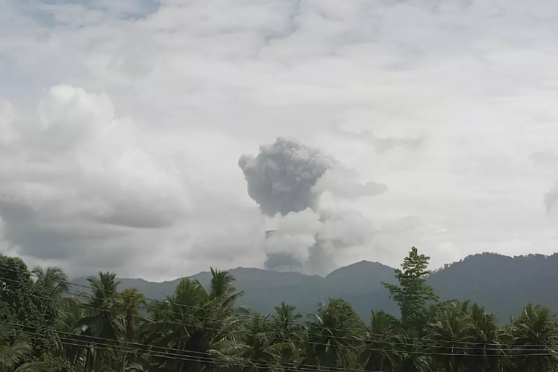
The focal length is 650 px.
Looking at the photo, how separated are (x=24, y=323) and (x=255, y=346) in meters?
20.3

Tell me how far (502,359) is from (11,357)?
45764 mm

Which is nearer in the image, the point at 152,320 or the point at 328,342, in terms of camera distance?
the point at 152,320

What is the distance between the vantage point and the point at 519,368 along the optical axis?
65.1m

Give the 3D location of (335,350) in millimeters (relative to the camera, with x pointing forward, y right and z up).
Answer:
(64982, 5588, -16342)

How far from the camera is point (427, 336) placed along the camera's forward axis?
68.3 m

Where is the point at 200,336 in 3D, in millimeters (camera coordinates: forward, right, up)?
(52973, -6382, -12196)

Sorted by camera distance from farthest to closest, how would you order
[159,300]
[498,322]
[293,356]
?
[498,322] → [293,356] → [159,300]

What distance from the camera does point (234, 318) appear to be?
53.5 meters

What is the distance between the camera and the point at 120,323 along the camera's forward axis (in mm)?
56582

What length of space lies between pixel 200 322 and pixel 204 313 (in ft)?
2.79

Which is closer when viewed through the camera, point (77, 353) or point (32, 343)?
point (32, 343)

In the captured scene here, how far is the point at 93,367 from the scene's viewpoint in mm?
71880

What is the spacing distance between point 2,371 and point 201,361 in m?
15.6

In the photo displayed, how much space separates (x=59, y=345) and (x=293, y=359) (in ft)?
70.4

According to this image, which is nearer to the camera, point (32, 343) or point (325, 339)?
point (32, 343)

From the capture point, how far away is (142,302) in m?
55.9

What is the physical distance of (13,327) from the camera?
52.4 meters

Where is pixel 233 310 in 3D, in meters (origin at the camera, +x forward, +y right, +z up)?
(55.74, -3.86, -10.58)

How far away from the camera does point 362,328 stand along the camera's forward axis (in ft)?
229

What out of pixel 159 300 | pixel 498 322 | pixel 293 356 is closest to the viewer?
pixel 159 300

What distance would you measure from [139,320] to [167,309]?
23.9 ft

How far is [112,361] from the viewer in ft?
226
